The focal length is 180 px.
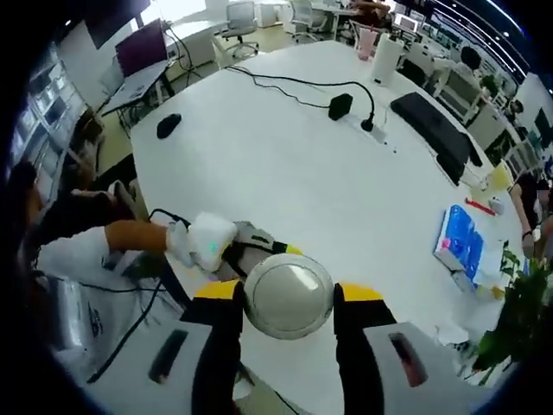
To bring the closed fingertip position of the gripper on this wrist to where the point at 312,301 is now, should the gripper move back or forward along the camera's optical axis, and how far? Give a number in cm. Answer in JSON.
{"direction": "back", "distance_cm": 3.7}

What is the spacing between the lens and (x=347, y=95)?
420mm

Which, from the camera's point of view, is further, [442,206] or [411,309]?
[442,206]

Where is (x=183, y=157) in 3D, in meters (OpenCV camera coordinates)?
(-0.269, -0.111, 0.411)

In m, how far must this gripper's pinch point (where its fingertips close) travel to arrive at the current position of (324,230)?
0.224

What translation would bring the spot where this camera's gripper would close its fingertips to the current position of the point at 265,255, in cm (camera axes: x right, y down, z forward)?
(-5.0, 4.6, 19.7)

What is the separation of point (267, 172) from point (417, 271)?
1.334 ft

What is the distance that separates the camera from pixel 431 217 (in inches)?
13.91

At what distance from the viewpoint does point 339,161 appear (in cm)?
40.4

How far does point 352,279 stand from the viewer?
306 millimetres

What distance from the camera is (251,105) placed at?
0.482 metres

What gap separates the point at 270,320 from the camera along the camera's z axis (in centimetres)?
8.8

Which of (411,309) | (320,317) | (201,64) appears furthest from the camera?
(201,64)

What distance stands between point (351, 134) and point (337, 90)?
8.47 inches

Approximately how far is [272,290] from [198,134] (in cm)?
48.2

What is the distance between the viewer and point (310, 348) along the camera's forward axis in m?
0.267

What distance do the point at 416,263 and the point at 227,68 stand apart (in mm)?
927

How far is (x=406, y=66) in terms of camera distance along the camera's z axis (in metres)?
1.481

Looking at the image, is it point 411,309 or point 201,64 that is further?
point 201,64

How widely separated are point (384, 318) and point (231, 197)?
352 millimetres

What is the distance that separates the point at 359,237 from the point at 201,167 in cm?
38.6

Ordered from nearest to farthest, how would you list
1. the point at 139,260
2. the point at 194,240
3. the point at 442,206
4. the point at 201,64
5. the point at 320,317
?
the point at 320,317 < the point at 194,240 < the point at 442,206 < the point at 139,260 < the point at 201,64

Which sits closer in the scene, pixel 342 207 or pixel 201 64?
pixel 342 207

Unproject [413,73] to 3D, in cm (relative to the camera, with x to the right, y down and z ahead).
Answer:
(164.3, -164.4, 148.9)

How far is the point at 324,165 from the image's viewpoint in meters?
0.399

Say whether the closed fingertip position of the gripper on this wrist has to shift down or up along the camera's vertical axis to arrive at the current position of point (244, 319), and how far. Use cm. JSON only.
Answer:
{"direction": "down", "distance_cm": 16.5}

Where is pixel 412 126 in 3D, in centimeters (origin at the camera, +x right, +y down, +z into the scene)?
(41.7, -24.5, 46.2)
